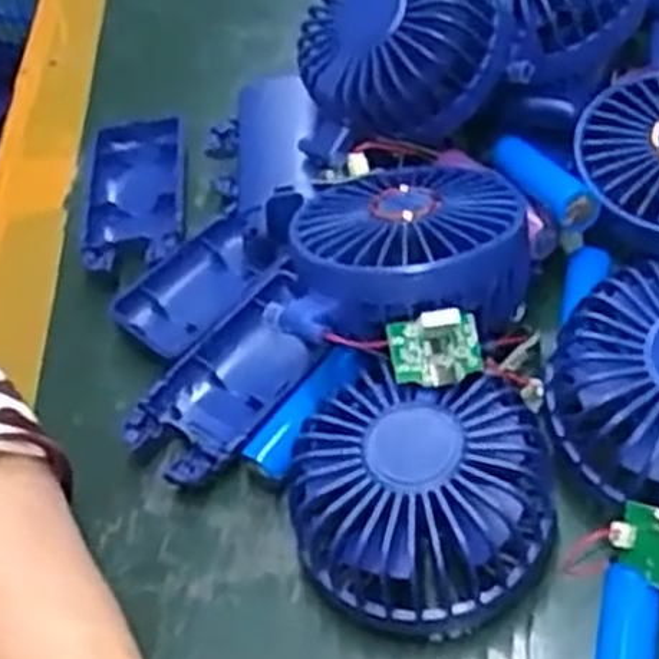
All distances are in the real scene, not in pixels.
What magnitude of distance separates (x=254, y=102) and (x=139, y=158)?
0.07m

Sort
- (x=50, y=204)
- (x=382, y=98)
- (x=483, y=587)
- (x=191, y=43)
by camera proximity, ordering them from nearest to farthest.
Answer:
(x=483, y=587), (x=382, y=98), (x=50, y=204), (x=191, y=43)

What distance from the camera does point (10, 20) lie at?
61.02 inches

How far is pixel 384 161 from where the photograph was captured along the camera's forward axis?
42.5 centimetres

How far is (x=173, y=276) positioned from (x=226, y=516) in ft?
0.38

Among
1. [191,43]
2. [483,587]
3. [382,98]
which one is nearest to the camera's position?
[483,587]

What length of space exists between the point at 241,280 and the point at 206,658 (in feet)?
0.52

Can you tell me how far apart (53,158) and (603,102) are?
0.27 metres

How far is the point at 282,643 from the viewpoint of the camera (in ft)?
1.19

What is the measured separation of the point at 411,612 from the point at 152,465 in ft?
0.40

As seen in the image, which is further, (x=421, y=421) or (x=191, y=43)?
(x=191, y=43)

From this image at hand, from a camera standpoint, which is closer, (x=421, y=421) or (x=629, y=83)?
(x=421, y=421)

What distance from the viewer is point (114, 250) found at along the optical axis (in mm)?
471

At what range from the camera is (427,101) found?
0.42m

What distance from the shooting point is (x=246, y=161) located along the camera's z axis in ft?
1.56

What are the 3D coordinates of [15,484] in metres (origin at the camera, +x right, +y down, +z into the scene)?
(-0.096, 0.046, 0.339)

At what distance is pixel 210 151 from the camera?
49.9 cm

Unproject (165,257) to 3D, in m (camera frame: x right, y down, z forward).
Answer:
(-0.071, -0.032, 0.463)

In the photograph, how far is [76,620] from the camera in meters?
0.30

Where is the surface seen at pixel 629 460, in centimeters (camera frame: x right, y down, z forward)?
(9.7, 4.1, 33.7)

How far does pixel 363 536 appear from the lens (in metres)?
0.33

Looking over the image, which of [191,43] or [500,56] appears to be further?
[191,43]

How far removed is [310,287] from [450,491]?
0.09 m
